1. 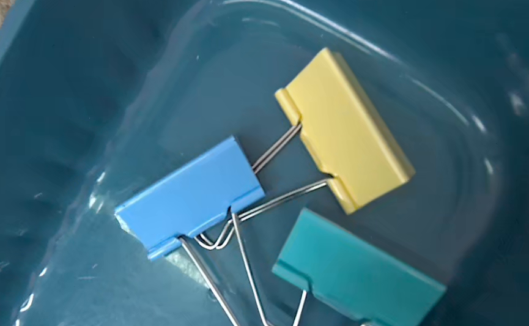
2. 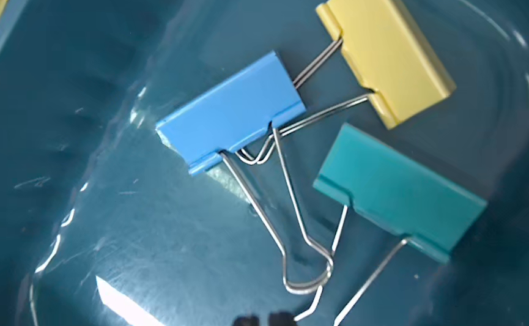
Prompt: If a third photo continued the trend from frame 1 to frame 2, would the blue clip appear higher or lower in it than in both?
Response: higher

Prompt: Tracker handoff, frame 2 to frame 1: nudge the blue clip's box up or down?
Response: down

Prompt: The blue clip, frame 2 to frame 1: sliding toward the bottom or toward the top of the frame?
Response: toward the bottom

